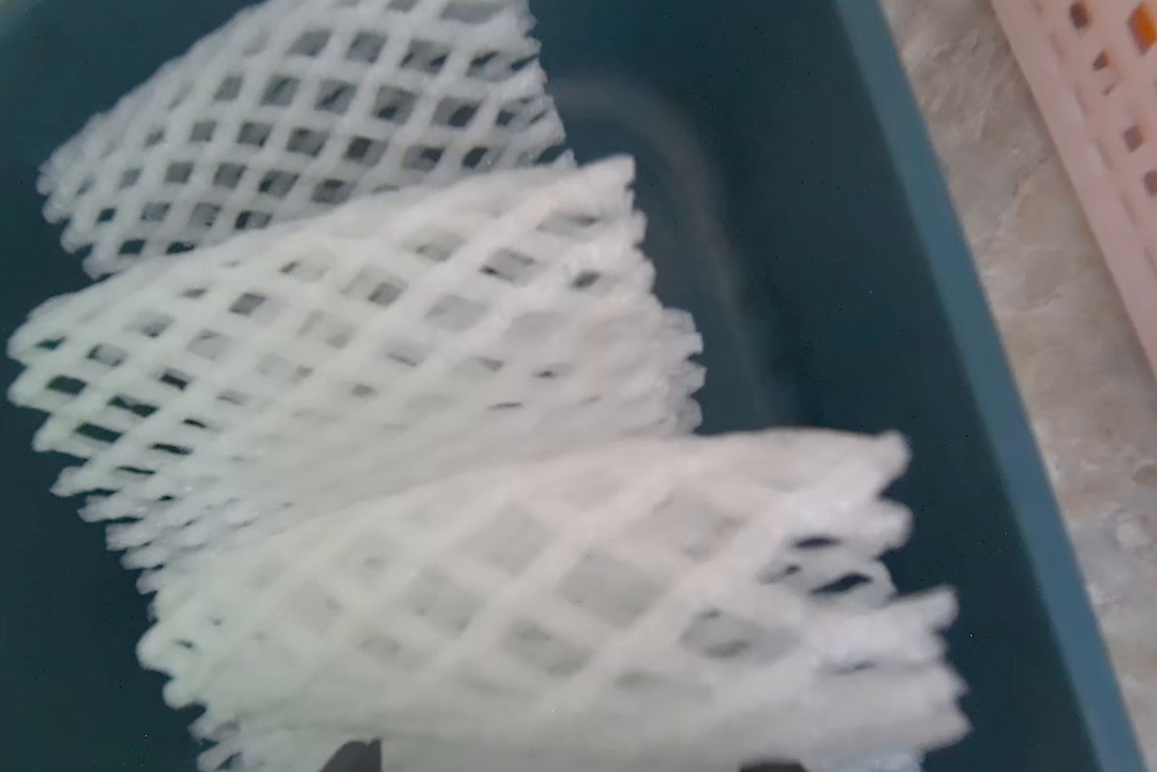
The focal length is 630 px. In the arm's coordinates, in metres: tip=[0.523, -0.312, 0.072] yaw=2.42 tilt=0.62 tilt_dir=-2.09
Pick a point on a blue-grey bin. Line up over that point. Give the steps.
Blue-grey bin: pixel (760, 54)
Spot straight below the gripper: (599, 663)
Offset right in the image ≈ 0.034 m
Offset up in the image ≈ 0.107 m
Image right, in the arm's axes = (cos(yaw), sin(yaw)) = (cos(2.42), sin(2.42)) = (-0.751, 0.661)
Image up, in the arm's axes = (-sin(yaw), cos(yaw)) = (-0.661, -0.751)
Move = offset right · image right + offset up · image up = 0.034 · (-0.751, 0.661) + 0.107 · (-0.661, -0.751) = (-0.096, -0.058) m
Target = tip + move = (0.523, -0.312) + (-0.096, -0.058) = (0.427, -0.370) m
Distance to move = √((-0.096)² + (-0.058)²) = 0.112 m
Lined up before the move (within 0.02 m)? 0.112 ≥ 0.02, so no
